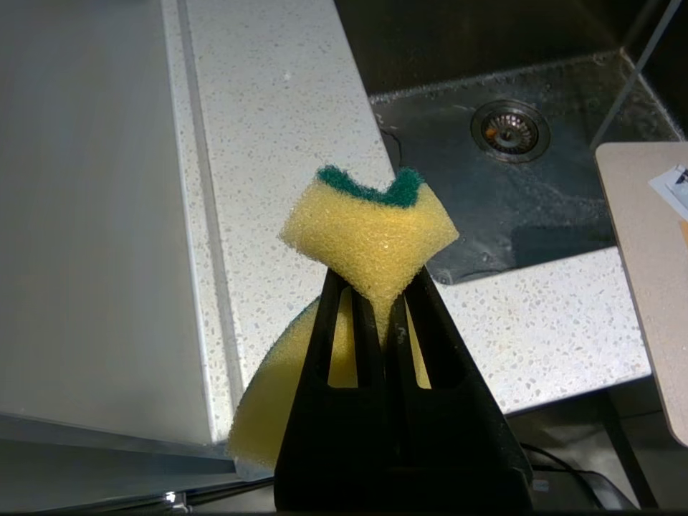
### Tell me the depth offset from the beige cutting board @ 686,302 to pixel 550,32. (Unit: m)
0.358 metres

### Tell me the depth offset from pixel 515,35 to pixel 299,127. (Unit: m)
-0.279 metres

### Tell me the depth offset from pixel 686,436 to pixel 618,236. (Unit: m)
0.065 metres

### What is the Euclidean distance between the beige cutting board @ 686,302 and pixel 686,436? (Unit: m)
0.099 metres

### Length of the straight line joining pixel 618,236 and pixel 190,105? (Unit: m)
0.376 metres

